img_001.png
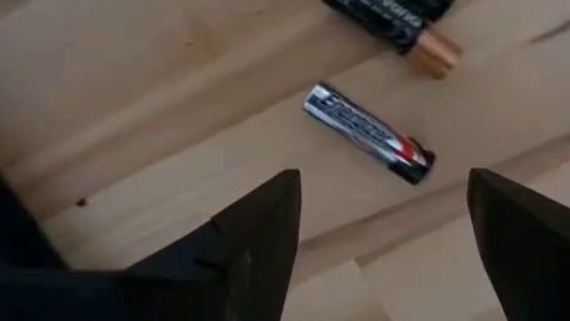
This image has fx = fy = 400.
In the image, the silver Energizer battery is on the right.
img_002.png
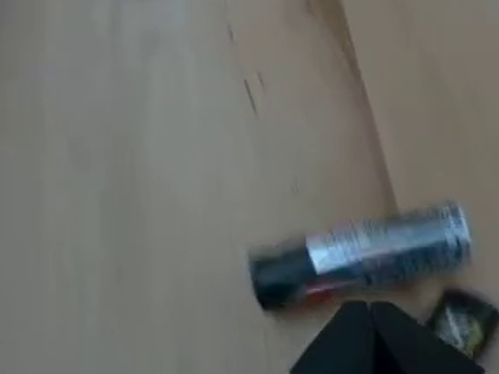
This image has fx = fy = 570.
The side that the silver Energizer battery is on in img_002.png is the right.
